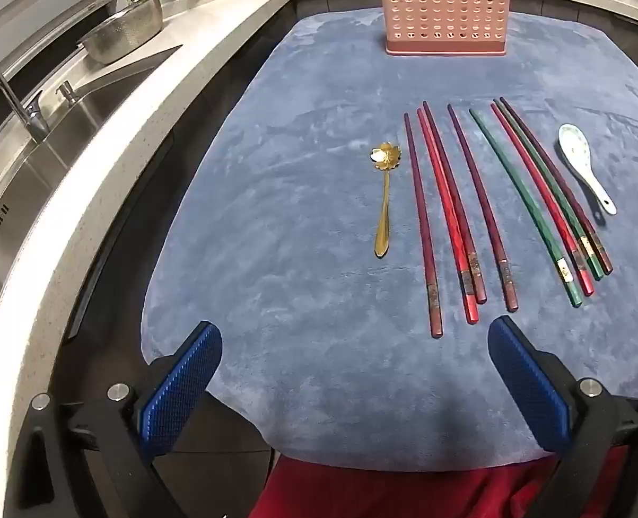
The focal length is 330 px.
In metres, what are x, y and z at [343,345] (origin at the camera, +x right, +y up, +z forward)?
(0.017, -0.061, 0.224)

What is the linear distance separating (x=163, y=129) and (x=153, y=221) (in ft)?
0.38

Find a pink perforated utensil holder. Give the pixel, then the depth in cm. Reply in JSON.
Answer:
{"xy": [443, 6], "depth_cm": 30.9}

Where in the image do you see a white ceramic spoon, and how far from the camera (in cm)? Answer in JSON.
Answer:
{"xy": [583, 167], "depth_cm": 22.8}

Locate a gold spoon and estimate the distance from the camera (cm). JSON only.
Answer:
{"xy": [383, 199], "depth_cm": 27.5}

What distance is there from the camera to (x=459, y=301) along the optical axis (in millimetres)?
217

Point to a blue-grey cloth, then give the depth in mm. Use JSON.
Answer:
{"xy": [298, 252], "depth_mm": 270}

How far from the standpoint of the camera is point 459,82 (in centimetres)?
33.5

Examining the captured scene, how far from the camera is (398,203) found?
0.883ft

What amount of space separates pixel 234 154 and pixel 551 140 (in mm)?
355

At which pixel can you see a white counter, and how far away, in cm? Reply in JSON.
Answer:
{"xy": [149, 103], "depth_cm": 35.5}

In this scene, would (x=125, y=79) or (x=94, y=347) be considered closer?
(x=94, y=347)

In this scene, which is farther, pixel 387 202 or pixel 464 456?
pixel 387 202

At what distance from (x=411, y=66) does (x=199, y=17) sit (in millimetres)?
590

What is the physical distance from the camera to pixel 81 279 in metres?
0.27

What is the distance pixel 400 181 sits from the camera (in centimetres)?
28.1

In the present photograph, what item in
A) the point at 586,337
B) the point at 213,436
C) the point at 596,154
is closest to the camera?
the point at 586,337

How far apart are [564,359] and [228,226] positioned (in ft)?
1.00

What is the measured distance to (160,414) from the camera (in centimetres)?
7.1

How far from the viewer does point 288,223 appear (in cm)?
28.7

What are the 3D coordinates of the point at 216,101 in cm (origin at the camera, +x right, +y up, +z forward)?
(-17.6, 25.6, 47.8)

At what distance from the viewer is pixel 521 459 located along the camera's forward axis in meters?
0.15
